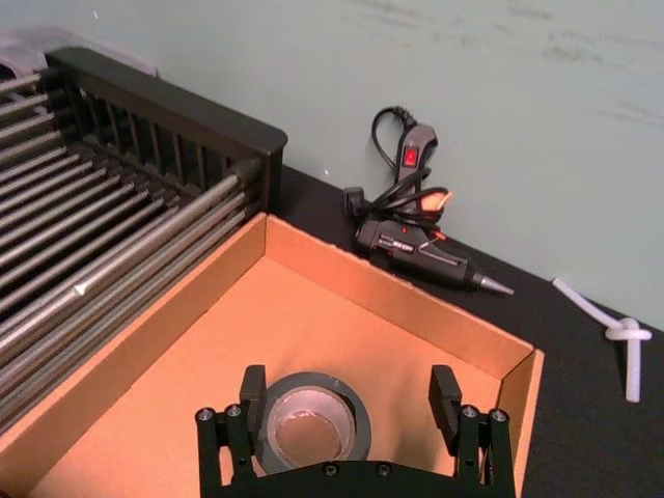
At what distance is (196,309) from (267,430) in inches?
3.91

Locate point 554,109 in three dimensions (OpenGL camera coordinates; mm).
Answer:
(142, 95, -262)

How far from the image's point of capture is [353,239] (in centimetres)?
34.3

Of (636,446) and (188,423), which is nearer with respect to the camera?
(188,423)

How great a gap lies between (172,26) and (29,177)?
0.617ft

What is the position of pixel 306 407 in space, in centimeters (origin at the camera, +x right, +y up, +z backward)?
(-1.5, -8.4, -22.5)

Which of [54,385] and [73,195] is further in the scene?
[73,195]

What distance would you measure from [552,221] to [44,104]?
40.5 cm

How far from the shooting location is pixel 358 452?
0.624ft

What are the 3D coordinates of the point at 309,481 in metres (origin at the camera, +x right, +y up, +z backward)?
(-0.007, -0.065, -0.116)

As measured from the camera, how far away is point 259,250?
0.993 ft

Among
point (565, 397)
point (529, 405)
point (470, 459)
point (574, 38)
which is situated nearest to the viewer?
point (470, 459)

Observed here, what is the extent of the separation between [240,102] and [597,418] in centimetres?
38.3

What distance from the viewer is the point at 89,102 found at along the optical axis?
12.73 inches

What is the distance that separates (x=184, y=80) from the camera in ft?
1.351

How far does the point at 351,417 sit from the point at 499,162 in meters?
0.210

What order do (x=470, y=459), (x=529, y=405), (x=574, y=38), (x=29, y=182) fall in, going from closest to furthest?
1. (x=470, y=459)
2. (x=529, y=405)
3. (x=574, y=38)
4. (x=29, y=182)

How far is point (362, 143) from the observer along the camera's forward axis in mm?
349

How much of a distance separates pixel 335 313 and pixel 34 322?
0.566ft

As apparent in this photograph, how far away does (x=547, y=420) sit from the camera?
0.825 feet

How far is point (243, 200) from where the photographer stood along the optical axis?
0.876 ft

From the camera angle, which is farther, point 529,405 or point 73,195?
point 73,195

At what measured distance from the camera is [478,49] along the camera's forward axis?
264 mm
